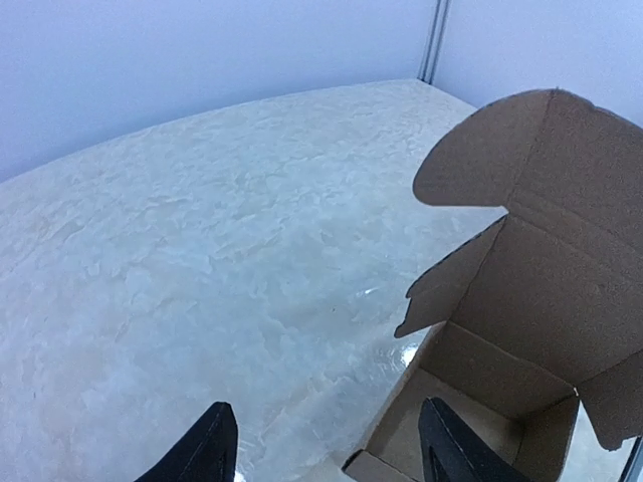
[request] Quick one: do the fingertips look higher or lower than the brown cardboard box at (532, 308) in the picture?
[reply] lower
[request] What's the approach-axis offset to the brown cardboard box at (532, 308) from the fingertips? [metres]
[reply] 0.067
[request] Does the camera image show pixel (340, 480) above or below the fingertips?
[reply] below
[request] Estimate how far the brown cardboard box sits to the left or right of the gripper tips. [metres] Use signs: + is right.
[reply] +0.109
